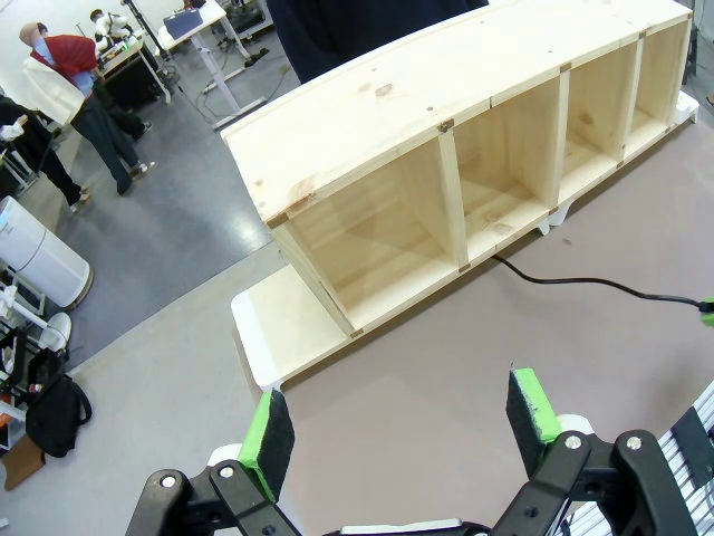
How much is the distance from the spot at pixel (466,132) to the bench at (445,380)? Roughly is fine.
Approximately 17in
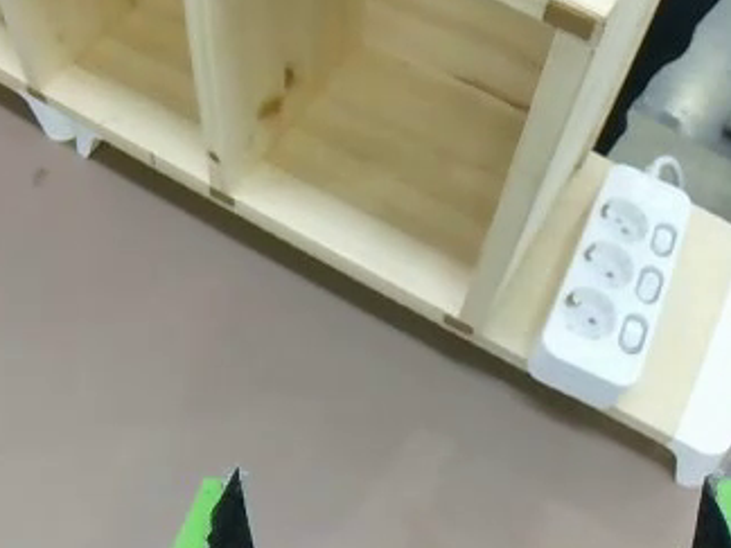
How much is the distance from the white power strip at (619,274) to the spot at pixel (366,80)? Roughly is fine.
Approximately 10in
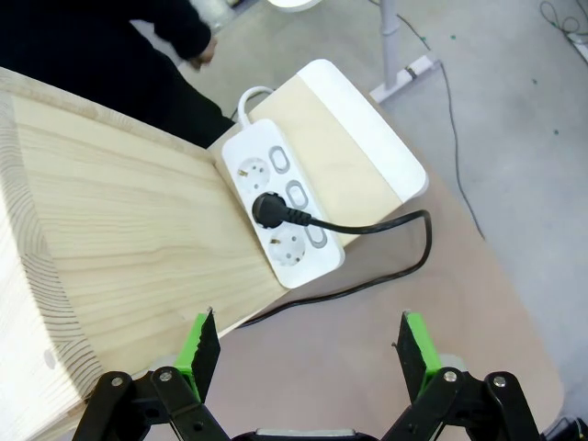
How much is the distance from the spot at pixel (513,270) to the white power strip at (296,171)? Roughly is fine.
Approximately 48in
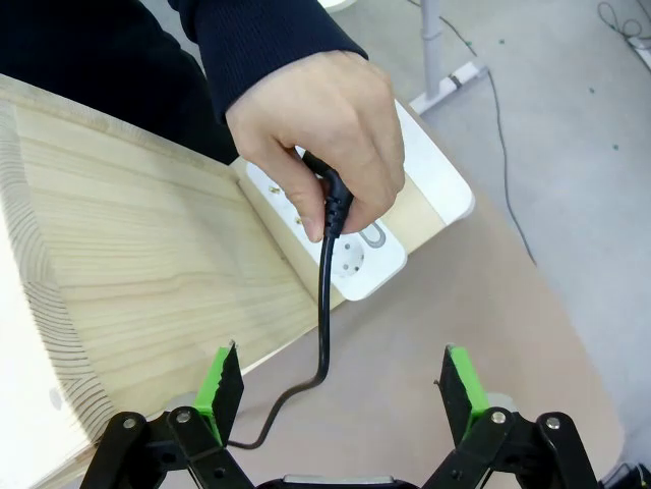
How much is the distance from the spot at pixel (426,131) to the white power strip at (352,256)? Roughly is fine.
Approximately 6in
